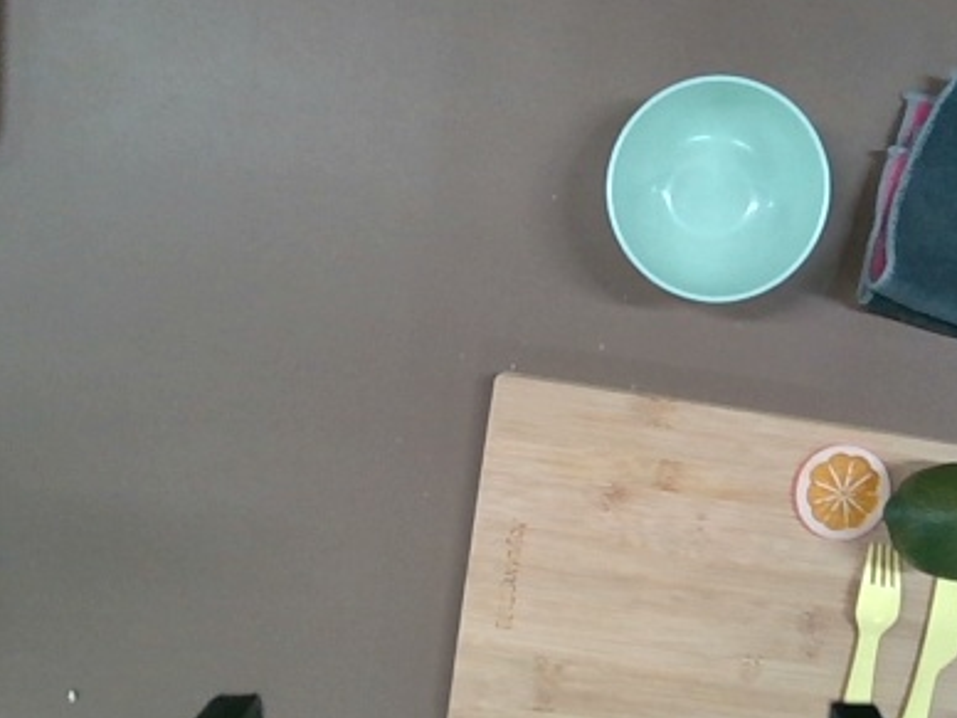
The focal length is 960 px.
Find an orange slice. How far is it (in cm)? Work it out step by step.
Position in the image: (844, 484)
Opposite edges: (842, 445), (842, 539)
Span in the image = 539 - 445 = 94 px
Actual span ≈ 5.7 cm
Distance from the camera = focal length × actual span / span in the image = 960 × 5.7 / 94 = 58.2 cm
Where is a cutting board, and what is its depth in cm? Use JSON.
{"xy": [657, 620], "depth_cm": 58.3}
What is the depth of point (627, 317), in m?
0.57
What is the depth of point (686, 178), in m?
0.55
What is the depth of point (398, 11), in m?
0.55
